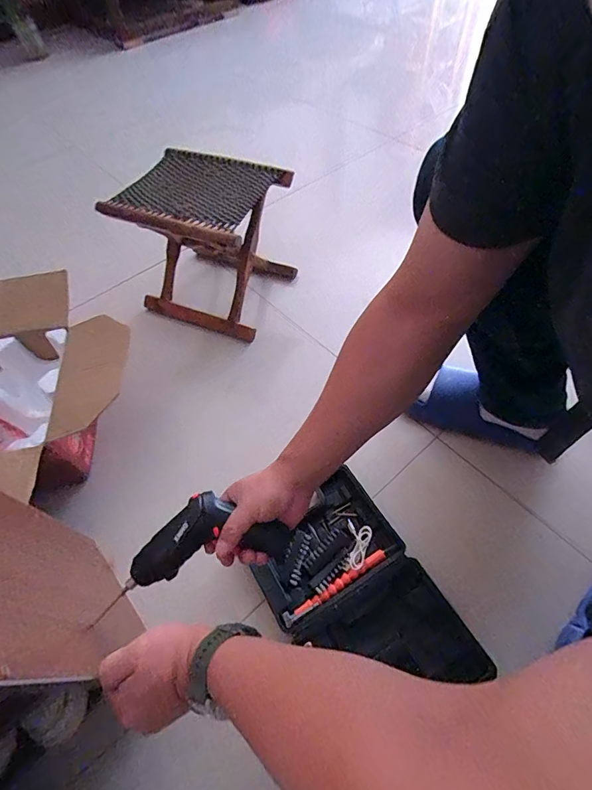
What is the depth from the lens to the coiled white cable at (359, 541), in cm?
60.1
